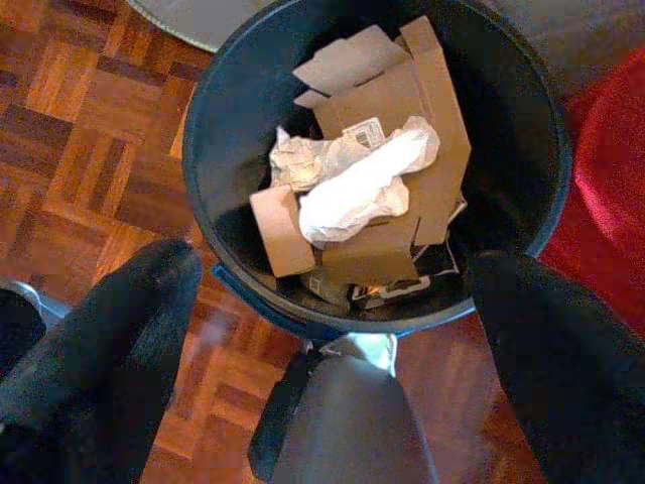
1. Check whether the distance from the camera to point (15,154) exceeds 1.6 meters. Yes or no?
No
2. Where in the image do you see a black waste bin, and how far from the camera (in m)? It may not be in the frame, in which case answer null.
(236,75), 0.357 meters
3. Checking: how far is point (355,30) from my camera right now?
About 0.388 meters.
